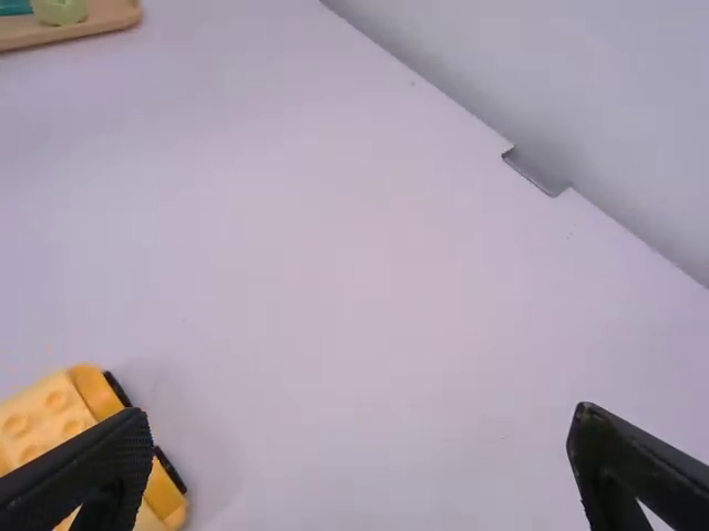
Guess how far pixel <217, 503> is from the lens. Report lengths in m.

0.212 m

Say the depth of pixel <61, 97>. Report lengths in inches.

13.9 in

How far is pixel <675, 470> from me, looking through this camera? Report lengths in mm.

64 mm

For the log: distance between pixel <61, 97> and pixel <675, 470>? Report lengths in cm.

44.5 cm

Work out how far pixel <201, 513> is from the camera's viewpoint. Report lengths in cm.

20.8 cm

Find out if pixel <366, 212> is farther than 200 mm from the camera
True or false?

True

